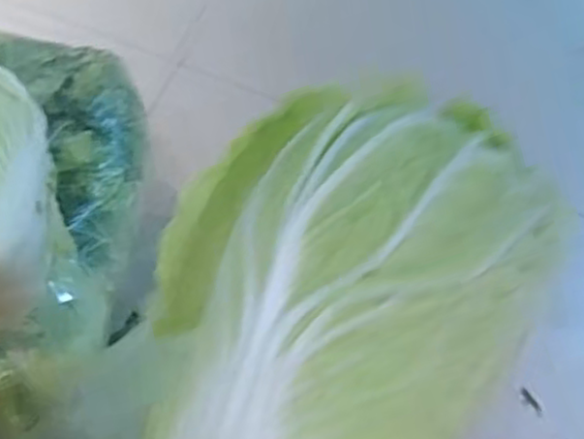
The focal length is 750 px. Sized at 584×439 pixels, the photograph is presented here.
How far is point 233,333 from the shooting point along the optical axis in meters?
0.340

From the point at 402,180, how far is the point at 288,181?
0.054m

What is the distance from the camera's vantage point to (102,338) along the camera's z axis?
2.365 feet

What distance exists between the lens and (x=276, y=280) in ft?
1.109

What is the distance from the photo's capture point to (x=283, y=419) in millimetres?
323

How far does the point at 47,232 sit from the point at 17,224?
0.032 metres

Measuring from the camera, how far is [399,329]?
325 millimetres

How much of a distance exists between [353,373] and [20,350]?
431 mm

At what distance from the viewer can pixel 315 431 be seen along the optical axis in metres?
0.323

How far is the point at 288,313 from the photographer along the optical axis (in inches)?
13.04

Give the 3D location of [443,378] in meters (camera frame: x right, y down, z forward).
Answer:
(0.064, 0.070, 0.335)

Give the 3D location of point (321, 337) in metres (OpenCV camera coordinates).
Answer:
(0.012, 0.051, 0.324)

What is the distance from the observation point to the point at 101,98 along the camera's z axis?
32.44 inches

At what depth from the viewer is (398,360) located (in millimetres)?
326

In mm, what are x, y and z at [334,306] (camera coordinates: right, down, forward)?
(17, 38, 326)

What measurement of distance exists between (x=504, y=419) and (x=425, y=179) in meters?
0.707

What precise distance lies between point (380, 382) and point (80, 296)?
0.455m
